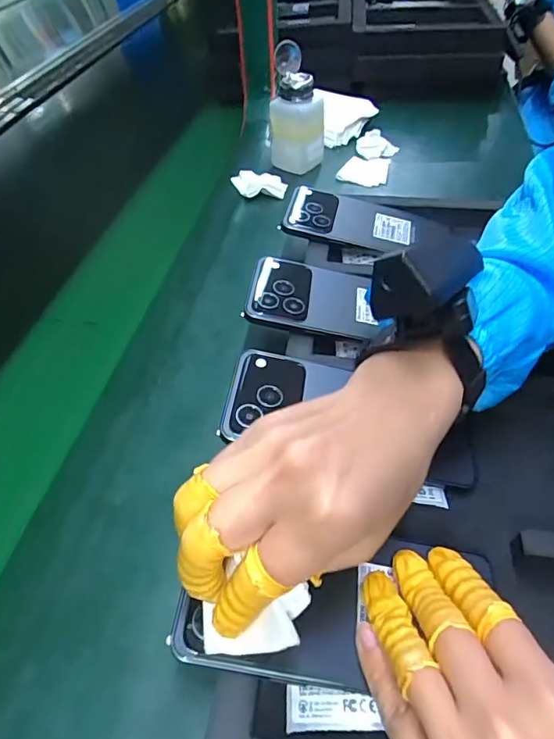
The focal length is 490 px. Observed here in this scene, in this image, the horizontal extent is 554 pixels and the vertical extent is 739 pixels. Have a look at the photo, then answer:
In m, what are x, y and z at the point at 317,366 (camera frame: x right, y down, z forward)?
(0.029, -0.002, 0.344)

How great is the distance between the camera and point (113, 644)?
26.7cm

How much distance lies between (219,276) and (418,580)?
0.33m

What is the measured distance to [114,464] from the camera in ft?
1.13

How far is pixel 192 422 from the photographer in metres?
0.37

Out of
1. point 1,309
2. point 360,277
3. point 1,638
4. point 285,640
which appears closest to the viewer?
point 285,640

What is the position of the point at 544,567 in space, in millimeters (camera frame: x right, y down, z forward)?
(150, 111, 274)

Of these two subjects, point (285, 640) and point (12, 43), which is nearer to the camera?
point (285, 640)

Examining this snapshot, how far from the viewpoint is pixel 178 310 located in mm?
451

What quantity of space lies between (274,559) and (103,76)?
67.03 inches

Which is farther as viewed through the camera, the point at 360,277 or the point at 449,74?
the point at 449,74

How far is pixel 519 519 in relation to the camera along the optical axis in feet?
0.98

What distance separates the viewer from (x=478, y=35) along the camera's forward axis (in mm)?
695

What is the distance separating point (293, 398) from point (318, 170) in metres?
0.40

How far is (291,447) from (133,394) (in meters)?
0.23

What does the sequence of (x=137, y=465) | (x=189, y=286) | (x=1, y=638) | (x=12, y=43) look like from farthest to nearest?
1. (x=12, y=43)
2. (x=189, y=286)
3. (x=137, y=465)
4. (x=1, y=638)

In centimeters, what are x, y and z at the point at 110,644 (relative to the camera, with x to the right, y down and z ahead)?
(-9.1, 15.0, 26.7)

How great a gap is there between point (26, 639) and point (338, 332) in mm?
275

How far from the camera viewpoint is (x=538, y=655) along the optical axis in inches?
7.52

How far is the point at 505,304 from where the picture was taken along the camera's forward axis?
0.861ft

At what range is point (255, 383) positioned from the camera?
324mm

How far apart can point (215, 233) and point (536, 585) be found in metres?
0.43

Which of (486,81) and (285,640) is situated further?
(486,81)
